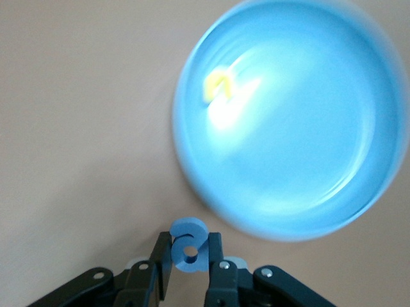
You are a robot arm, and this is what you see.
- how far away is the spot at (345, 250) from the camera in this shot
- 9.2 inches
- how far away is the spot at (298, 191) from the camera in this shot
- 8.7 inches
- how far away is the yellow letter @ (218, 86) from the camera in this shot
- 8.1 inches
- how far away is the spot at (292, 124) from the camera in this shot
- 8.7 inches
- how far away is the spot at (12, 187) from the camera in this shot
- 7.5 inches
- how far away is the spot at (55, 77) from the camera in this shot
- 7.7 inches
